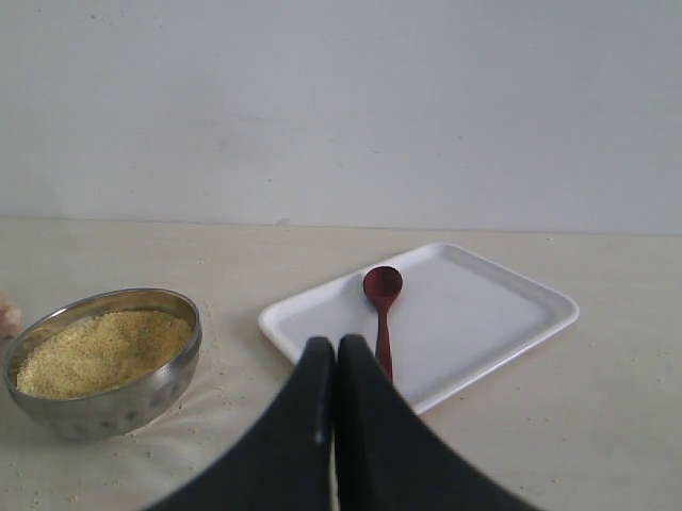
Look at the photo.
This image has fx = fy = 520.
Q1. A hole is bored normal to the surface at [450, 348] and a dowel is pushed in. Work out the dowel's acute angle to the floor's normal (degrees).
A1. 1°

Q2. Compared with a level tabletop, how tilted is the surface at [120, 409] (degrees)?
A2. 75°

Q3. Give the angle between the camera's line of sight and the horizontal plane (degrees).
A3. 28°

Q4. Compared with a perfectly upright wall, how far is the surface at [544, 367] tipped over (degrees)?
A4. 90°

